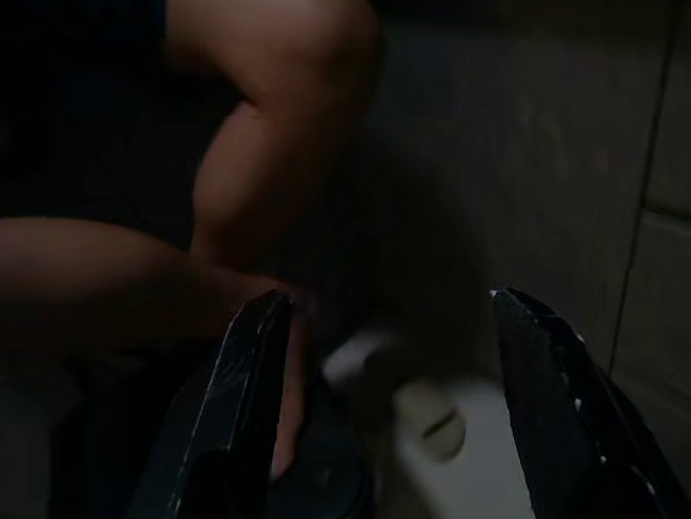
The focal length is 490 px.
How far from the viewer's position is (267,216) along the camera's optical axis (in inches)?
19.89

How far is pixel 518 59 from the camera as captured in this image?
43.8cm

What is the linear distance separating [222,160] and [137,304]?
0.159 meters

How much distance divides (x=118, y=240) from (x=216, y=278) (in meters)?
0.114

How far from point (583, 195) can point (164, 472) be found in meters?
0.487

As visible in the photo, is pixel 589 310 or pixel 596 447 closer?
pixel 596 447

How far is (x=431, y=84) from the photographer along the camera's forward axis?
1.790 feet

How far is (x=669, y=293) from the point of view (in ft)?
1.488

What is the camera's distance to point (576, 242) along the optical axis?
1.683 feet

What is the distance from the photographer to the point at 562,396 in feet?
0.251

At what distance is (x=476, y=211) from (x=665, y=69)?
0.292 m

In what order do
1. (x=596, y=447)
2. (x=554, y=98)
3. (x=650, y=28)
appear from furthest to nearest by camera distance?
(x=554, y=98)
(x=650, y=28)
(x=596, y=447)

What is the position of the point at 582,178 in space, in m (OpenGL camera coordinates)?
(0.226, 0.077, -0.459)

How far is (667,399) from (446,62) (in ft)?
1.467

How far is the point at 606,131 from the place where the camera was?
1.344 feet

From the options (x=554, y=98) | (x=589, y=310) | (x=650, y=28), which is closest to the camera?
(x=650, y=28)

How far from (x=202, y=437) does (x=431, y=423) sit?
2.936ft

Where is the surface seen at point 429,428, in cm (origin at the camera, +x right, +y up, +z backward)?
(15.3, -30.8, -89.6)

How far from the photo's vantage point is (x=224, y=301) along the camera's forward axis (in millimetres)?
522

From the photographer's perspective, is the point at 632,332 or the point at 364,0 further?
the point at 632,332

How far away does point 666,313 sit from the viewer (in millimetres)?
472

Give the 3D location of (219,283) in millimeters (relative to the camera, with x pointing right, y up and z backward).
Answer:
(-131, -25, -513)

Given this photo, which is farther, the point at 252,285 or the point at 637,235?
the point at 252,285
